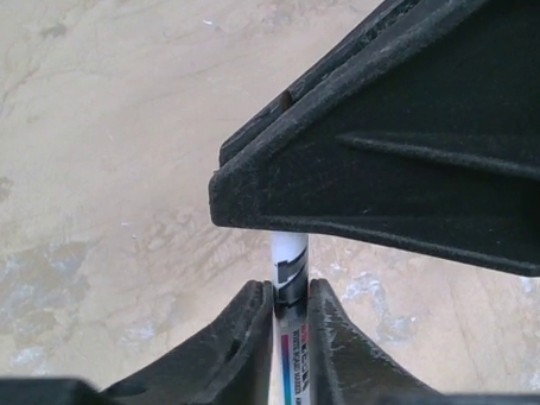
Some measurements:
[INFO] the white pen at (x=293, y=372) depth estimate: 156 mm
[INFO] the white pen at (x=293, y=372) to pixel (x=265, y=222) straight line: 57 mm
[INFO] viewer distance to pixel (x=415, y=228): 117 mm
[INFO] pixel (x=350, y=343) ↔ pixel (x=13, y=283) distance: 341 mm
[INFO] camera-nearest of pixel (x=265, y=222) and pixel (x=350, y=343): Pixel (x=350, y=343)
